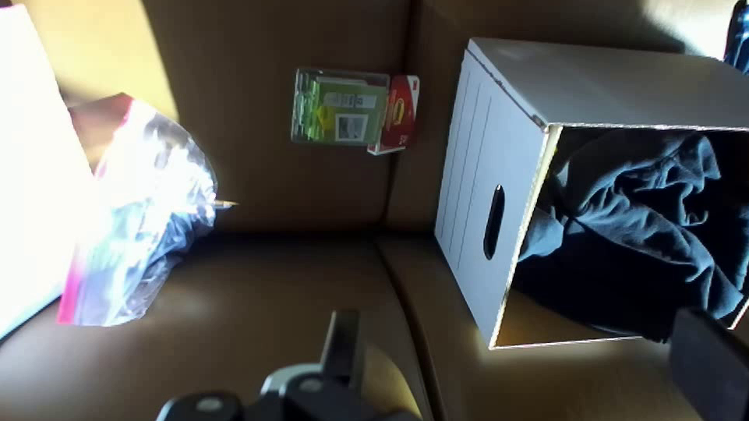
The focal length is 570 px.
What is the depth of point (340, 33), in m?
0.702
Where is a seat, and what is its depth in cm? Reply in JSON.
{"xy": [263, 176], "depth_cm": 77.7}
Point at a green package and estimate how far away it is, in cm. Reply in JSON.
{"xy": [344, 110], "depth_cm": 73.7}
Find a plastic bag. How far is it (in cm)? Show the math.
Position in the image: (146, 220)
Edges: (121, 323), (175, 123)
Apparent size = sqrt((175 - 121)**2 + (323 - 123)**2) = 207 px
Physical size ~ 24.5 cm
Depth = focal length * physical size / apparent size = 570 * 24.5 / 207 = 67.5 cm
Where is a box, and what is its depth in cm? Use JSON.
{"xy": [484, 150], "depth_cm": 71.2}
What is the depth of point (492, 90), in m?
0.674
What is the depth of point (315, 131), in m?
0.740
